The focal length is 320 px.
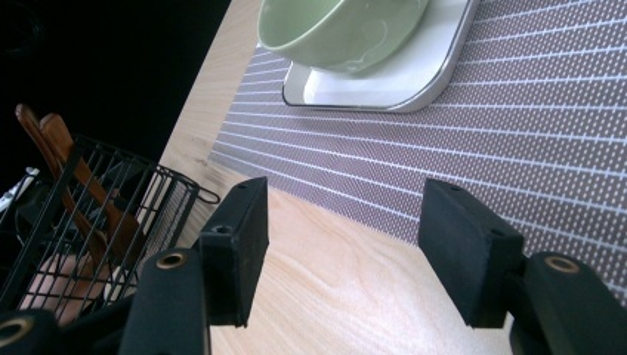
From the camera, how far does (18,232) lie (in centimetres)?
35.3

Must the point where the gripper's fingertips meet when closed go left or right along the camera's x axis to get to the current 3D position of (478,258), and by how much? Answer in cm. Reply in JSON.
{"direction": "right", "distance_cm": 2.8}

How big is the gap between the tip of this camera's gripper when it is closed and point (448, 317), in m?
0.077

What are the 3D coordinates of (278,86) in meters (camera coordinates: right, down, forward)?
(-0.034, -0.091, 0.323)

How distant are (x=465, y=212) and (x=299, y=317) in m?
0.151

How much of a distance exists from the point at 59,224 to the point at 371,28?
379 mm

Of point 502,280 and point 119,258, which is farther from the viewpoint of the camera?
point 119,258

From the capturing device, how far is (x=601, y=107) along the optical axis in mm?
123

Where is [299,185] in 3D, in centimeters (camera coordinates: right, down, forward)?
(-1.0, 0.6, 24.3)

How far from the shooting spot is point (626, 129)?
0.116 m

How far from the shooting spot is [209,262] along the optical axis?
0.071 m

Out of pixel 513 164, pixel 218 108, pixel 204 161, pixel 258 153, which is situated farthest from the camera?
pixel 218 108

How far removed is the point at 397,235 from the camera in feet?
0.552

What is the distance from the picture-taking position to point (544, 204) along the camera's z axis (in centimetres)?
12.5

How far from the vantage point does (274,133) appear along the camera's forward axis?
0.975ft

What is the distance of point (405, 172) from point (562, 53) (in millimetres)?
86

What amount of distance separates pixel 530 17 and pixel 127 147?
3.752 feet

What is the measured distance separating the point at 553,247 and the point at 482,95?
0.259 ft

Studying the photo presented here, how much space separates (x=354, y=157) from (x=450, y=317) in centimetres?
10.8

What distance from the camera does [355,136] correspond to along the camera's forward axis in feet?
0.710

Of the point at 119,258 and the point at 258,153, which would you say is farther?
the point at 119,258

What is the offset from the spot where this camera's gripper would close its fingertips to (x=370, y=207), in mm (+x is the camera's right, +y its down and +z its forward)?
(24, 11, 74)

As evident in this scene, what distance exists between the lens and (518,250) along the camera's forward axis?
6.8cm

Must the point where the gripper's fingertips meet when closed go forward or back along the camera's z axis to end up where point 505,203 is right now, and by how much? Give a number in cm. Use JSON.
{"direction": "forward", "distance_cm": 2.3}

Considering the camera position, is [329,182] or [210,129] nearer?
[329,182]

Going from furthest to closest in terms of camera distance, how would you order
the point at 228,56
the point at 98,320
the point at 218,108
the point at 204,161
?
the point at 228,56 → the point at 218,108 → the point at 204,161 → the point at 98,320

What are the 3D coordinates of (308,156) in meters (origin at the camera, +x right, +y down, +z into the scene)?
(-0.004, -0.016, 0.247)
